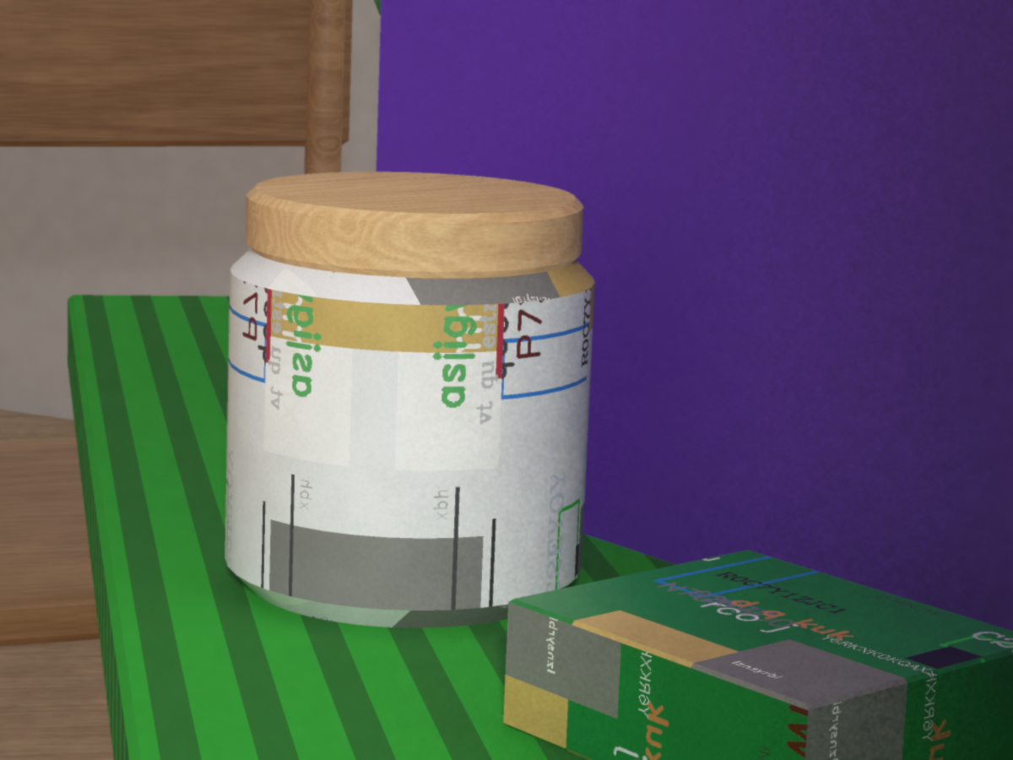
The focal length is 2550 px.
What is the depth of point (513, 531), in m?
0.592
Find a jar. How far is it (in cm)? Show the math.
Pixel: (408, 396)
Edges: (228, 393), (588, 406)
Span in the image = √((588 - 228)² + (406 - 393)²) = 360 px
True span ≈ 8.6 cm
Distance = focal length · true span / span in the image = 2550 · 8.6 / 360 = 60.9 cm
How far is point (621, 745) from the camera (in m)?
0.502
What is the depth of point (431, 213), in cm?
57.5
